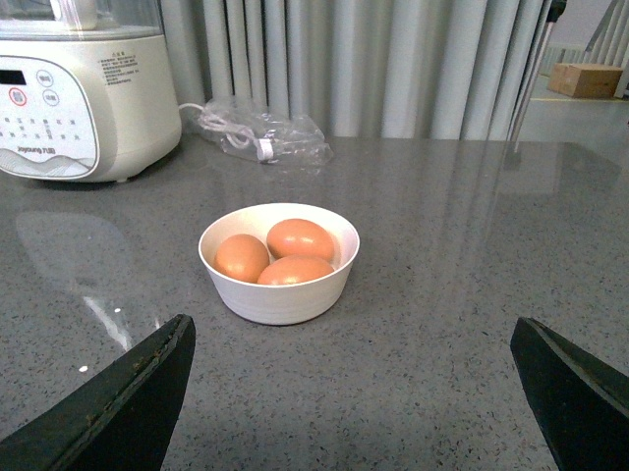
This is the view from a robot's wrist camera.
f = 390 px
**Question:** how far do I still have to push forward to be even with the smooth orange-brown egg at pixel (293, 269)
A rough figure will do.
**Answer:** approx. 0.14 m

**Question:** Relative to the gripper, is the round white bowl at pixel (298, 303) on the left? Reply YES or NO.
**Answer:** YES

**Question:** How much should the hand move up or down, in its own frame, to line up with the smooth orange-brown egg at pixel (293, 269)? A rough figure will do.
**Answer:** 0.08 m down

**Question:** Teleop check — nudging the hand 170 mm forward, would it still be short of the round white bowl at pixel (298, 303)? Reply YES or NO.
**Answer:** NO

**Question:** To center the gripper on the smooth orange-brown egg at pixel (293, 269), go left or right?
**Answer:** left

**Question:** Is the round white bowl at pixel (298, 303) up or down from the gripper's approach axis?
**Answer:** down

